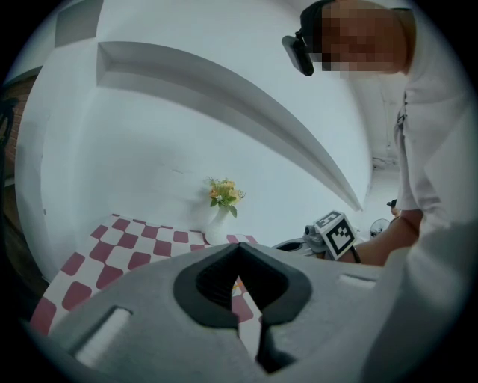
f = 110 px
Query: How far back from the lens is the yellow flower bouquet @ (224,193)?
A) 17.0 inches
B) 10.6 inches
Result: A
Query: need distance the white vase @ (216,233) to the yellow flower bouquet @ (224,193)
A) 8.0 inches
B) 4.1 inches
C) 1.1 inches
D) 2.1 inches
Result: A
